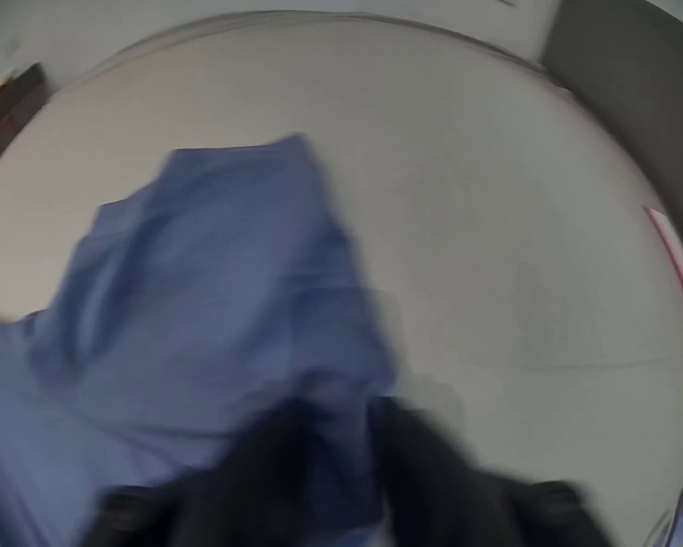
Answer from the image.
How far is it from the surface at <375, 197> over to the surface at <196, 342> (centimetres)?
13.9 cm
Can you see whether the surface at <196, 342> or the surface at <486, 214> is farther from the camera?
The surface at <486, 214>
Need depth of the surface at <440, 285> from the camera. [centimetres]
14.1 cm
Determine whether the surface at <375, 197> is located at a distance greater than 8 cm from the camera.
Yes
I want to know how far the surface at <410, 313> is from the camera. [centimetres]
13.2 cm
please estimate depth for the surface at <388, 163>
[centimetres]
18.7 cm
